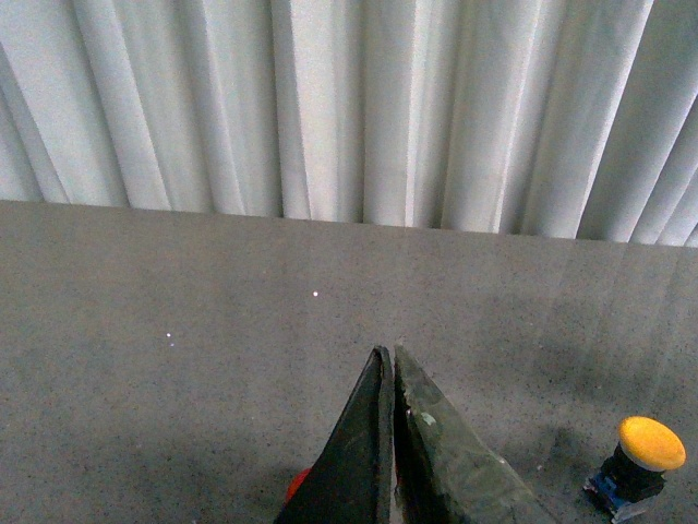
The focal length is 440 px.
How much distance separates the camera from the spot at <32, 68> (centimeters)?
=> The camera is 61.5 cm from the spot at <32, 68>.
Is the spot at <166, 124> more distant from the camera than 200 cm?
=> no
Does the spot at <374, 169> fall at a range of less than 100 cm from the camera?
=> yes
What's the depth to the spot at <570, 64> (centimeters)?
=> The spot at <570, 64> sits about 54.7 cm away.
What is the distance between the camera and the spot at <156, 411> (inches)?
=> 15.1 in from the camera.
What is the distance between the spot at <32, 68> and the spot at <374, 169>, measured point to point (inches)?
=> I'd say 20.1 in.
